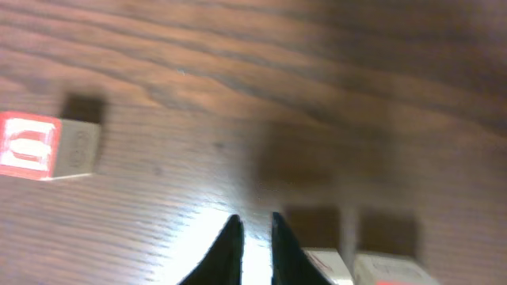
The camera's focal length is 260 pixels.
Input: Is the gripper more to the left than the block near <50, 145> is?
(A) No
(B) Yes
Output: A
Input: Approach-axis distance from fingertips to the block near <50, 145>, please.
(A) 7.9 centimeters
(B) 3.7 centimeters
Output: B
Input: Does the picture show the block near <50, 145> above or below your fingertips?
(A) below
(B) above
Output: B
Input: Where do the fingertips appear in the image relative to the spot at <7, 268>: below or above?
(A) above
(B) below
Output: A
